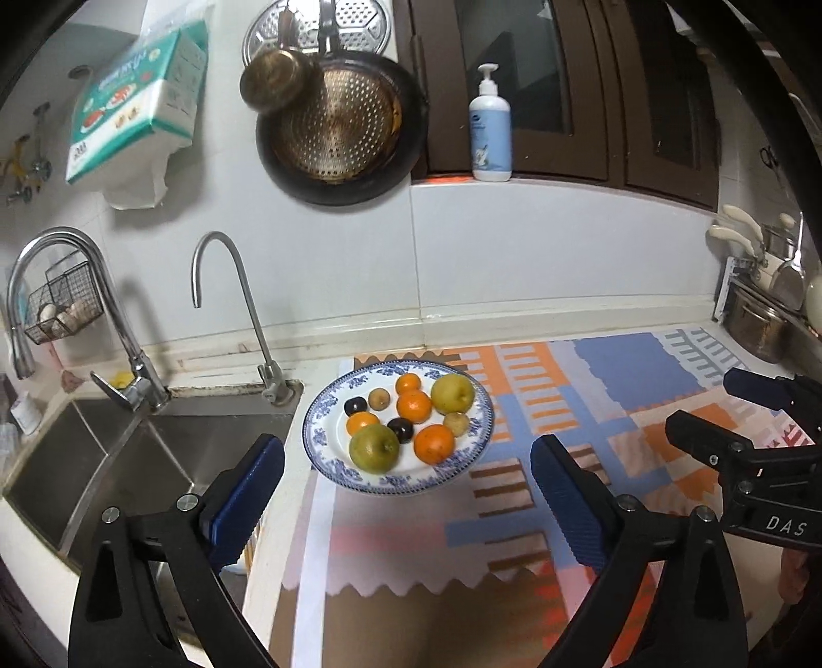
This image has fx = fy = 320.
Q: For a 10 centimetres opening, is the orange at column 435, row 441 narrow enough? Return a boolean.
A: True
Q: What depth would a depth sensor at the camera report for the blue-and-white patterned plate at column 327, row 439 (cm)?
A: In camera coordinates, the blue-and-white patterned plate at column 327, row 439 has a depth of 33.3 centimetres.
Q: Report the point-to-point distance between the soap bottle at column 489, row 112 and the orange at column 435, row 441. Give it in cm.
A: From the soap bottle at column 489, row 112 to the orange at column 435, row 441 it is 42.2 centimetres.
